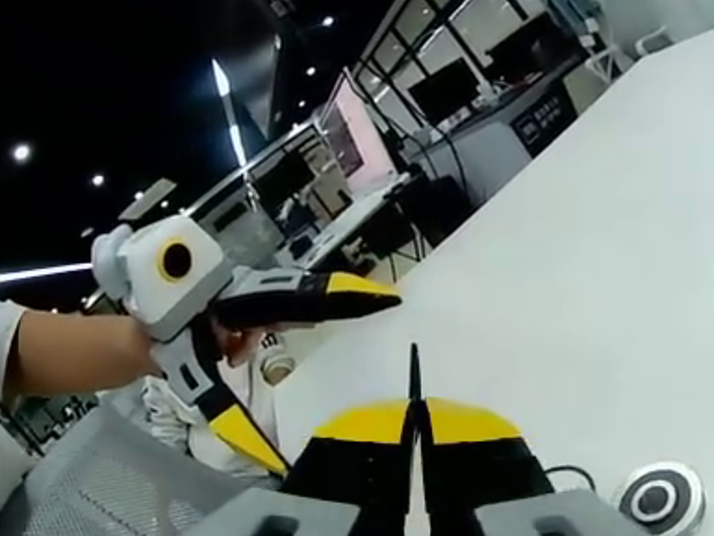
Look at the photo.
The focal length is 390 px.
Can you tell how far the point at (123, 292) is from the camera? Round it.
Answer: 9 inches
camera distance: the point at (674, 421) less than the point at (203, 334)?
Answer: yes
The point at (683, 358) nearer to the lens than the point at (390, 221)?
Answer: yes
